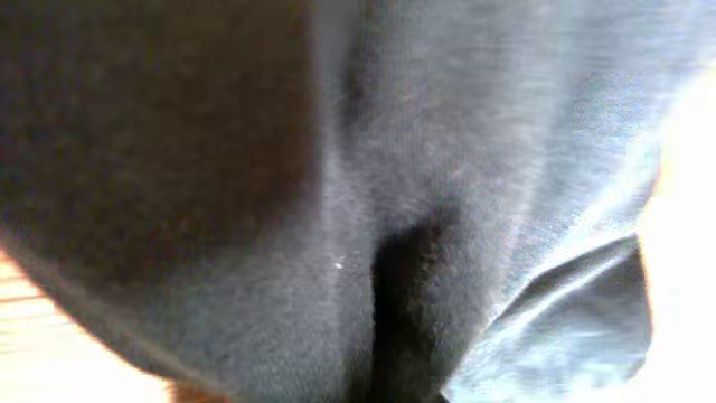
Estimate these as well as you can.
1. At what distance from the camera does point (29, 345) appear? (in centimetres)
8.7
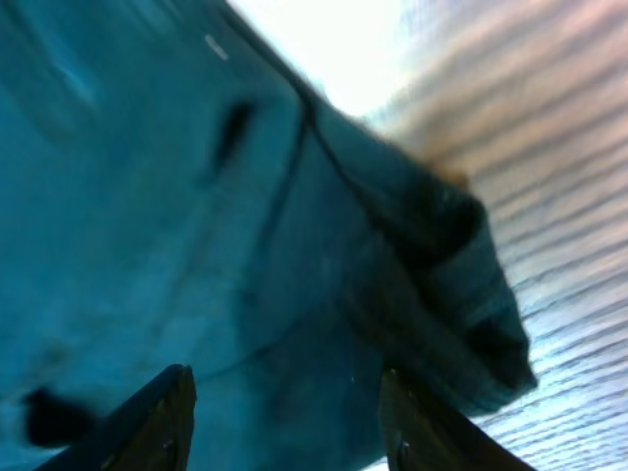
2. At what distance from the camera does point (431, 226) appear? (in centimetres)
11.5
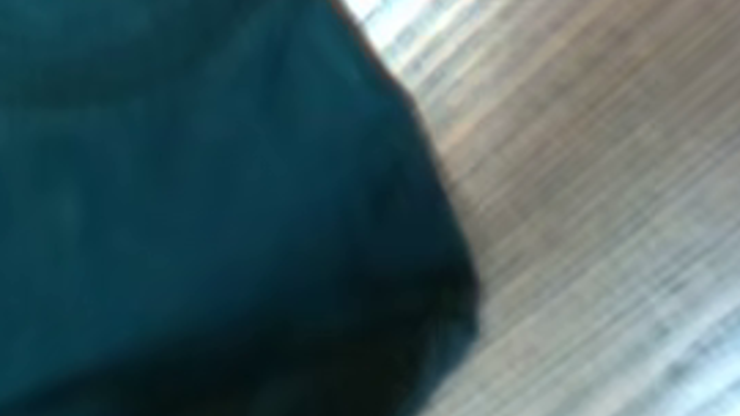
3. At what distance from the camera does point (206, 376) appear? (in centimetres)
20.4
